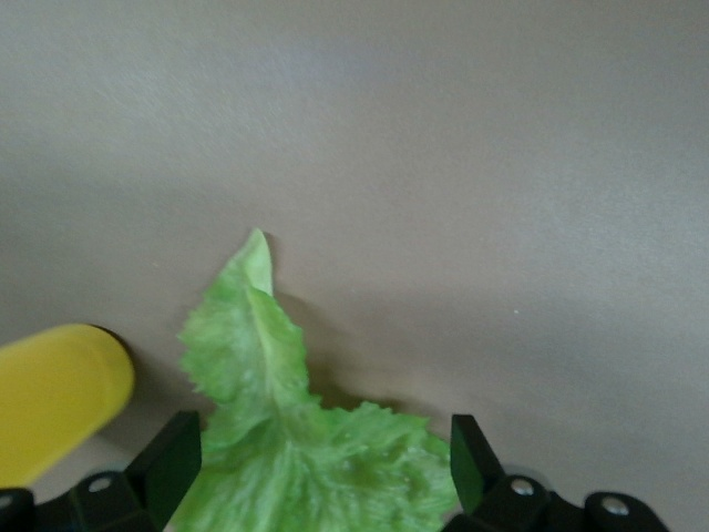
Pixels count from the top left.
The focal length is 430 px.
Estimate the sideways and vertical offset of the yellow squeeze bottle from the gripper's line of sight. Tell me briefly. Shift it 9.4 cm to the left and 2.2 cm up.
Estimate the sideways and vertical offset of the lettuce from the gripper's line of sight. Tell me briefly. Shift it 1.8 cm to the left and 2.9 cm down.
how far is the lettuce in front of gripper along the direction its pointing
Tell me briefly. 2.0 cm.
